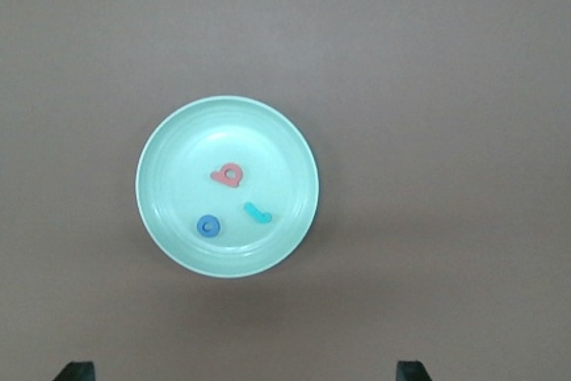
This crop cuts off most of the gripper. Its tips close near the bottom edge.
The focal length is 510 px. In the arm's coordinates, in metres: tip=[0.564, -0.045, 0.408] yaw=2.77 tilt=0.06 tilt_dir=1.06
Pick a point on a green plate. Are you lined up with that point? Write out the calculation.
Green plate: at (230, 224)
Spot straight below the gripper: (273, 183)
Error right in the image ≈ -0.049 m
Error up in the image ≈ -0.045 m
Image right, in the arm's axes = (cos(yaw), sin(yaw)) = (cos(2.77), sin(2.77)) = (-0.932, 0.363)
Image up, in the arm's axes = (-sin(yaw), cos(yaw)) = (-0.363, -0.932)
Move = error right × image right + error up × image up = -0.049 × (-0.932, 0.363) + (-0.045) × (-0.363, -0.932) = (0.062, 0.024) m
Target = tip + move = (0.564, -0.045) + (0.062, 0.024) = (0.626, -0.021) m
Length of the move = √(0.062² + 0.024²) = 0.066 m
Lined up (within 0.02 m)? 0.066 ≥ 0.02, so no
